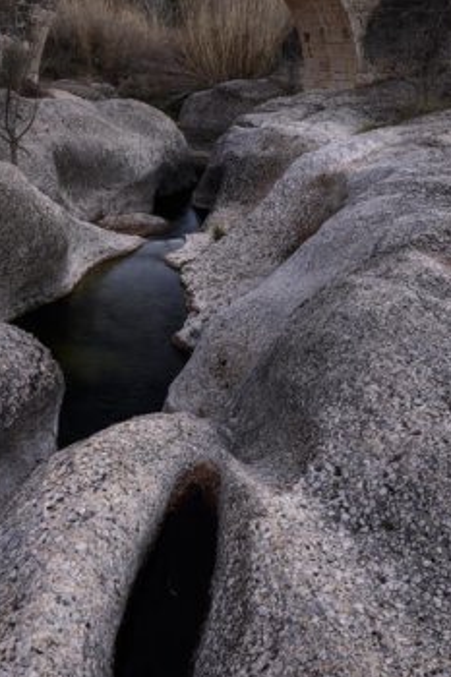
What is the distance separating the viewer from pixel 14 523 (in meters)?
2.24

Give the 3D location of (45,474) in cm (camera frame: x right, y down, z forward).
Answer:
(-70, 53, 247)

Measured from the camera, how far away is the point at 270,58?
15.6 meters

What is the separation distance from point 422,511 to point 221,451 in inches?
36.6

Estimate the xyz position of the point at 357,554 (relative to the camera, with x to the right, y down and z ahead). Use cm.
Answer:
(40, 67, 206)

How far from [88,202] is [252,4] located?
9960mm

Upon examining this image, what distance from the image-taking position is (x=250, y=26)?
1550 cm

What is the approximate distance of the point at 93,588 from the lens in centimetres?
202

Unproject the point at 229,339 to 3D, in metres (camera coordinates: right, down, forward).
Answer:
(0.02, 0.00, 4.21)

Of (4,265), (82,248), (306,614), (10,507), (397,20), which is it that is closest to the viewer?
(306,614)

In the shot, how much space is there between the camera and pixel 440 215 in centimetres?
398

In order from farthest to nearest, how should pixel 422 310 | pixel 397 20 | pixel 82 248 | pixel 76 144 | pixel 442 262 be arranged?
1. pixel 397 20
2. pixel 76 144
3. pixel 82 248
4. pixel 442 262
5. pixel 422 310

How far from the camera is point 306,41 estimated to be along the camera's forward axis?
45.9 feet

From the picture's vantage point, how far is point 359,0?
12.9 metres

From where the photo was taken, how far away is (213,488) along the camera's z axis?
2608 millimetres

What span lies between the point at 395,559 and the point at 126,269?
5480 millimetres

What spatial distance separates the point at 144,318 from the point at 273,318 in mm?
2133

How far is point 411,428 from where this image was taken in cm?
241

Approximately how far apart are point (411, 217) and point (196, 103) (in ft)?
34.0

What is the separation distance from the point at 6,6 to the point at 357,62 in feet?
24.9

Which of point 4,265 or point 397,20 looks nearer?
point 4,265

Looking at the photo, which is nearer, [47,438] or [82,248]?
[47,438]

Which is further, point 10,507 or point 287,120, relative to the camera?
point 287,120
